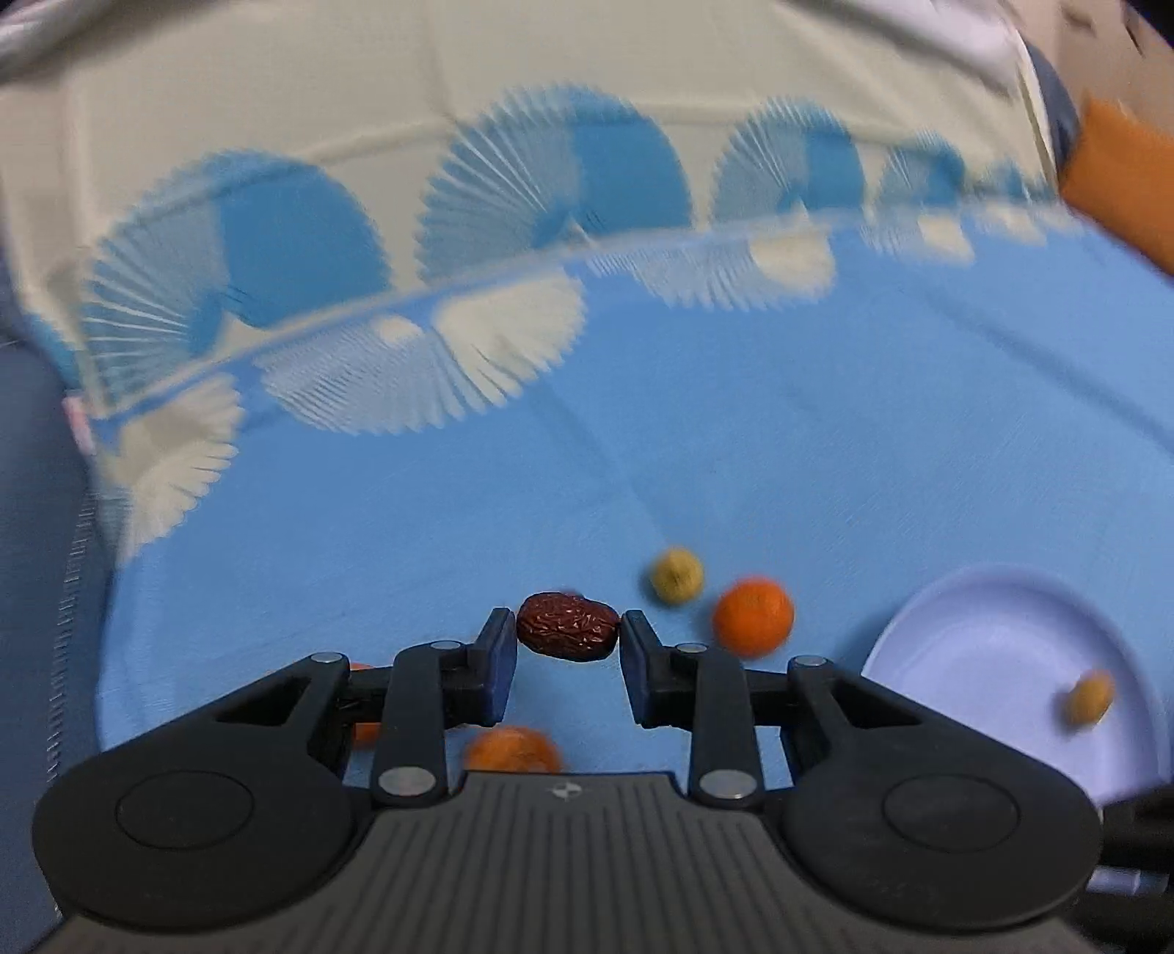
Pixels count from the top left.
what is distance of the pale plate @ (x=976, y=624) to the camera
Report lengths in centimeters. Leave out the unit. 20.7
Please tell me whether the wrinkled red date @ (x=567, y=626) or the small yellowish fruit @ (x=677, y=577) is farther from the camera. small yellowish fruit
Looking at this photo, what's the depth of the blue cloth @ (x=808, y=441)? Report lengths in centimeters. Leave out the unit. 31.5
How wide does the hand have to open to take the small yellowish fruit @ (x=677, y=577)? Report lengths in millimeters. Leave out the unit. 27
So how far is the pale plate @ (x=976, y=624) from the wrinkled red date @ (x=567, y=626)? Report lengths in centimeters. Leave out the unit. 21.2
